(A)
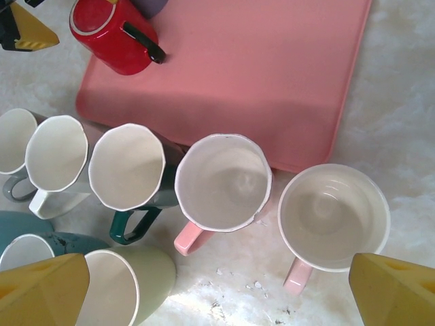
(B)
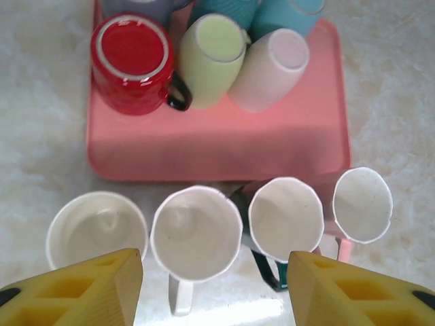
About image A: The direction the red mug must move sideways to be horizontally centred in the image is right.
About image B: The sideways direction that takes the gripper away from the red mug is right.
